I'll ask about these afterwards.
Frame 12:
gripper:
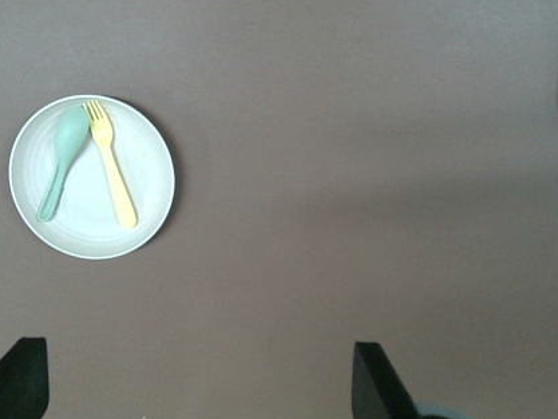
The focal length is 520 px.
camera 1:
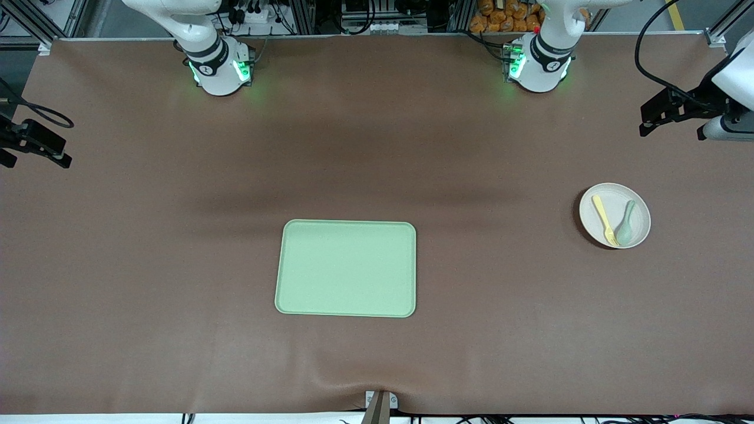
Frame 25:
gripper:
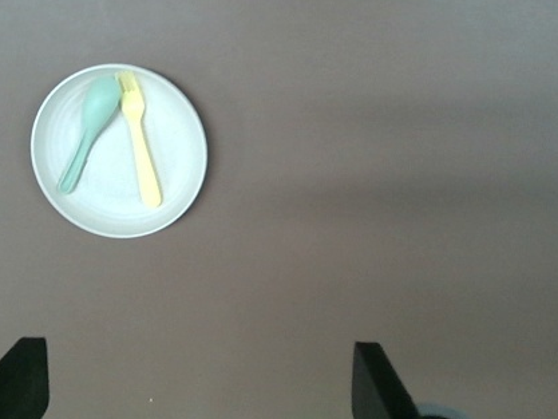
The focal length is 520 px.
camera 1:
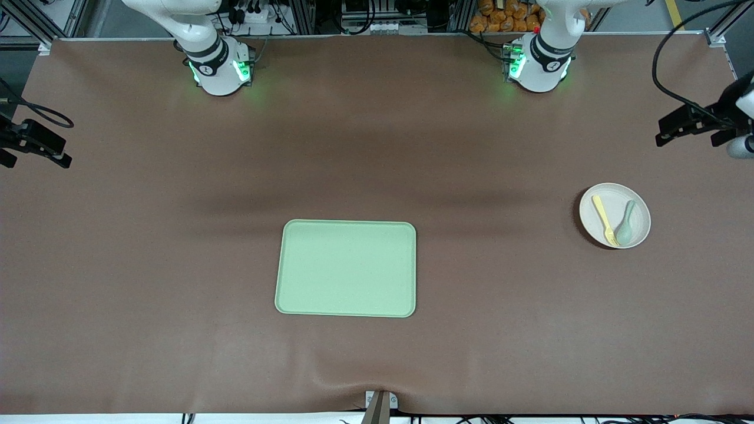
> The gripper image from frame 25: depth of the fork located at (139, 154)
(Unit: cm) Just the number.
58.7
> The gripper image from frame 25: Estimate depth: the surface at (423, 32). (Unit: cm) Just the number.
57.3
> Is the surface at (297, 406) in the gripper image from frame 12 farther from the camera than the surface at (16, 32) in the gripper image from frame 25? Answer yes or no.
Yes
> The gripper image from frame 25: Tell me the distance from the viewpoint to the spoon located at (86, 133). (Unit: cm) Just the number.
56.9
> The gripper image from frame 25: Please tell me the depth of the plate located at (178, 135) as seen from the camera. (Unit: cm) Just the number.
58.9
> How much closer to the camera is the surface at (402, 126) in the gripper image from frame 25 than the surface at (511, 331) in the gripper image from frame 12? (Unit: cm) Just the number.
9.7
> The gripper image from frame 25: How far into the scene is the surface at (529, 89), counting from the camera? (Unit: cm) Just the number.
59.8
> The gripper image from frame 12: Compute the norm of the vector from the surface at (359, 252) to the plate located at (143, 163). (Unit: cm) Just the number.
28.8
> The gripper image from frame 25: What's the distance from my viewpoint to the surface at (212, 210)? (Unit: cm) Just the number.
62.1
